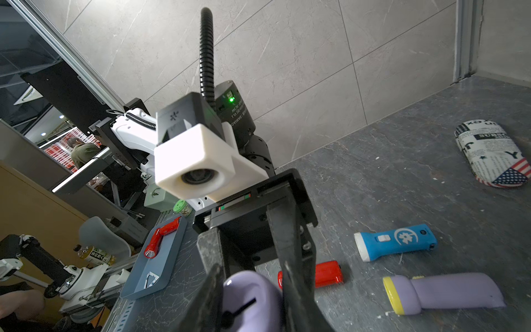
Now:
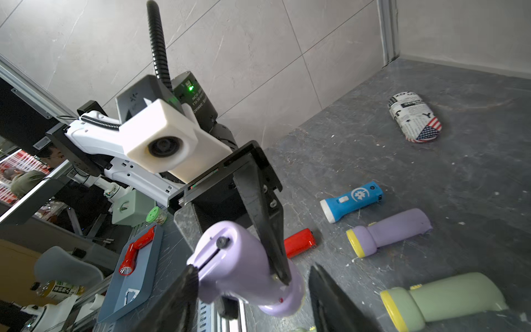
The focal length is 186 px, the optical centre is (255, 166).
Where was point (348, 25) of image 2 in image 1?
[413, 32]
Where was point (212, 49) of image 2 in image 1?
[256, 52]
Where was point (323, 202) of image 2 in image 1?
[357, 235]
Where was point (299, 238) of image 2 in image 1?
[324, 270]
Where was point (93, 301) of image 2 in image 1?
[120, 274]
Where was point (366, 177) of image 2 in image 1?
[415, 215]
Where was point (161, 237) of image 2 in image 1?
[184, 229]
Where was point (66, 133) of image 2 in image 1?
[112, 127]
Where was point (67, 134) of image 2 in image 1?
[113, 128]
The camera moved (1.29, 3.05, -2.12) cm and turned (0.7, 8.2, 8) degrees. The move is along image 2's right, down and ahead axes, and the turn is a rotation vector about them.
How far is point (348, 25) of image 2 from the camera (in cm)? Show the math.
Same point in image 1: (413, 32)
Lens distortion: small, but non-square pixels can throw off triangulation
Estimated depth ≈ 61.2 cm
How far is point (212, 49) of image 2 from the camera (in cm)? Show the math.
Same point in image 1: (256, 52)
Lens distortion: small, but non-square pixels can throw off triangulation
Estimated depth ≈ 57.8 cm
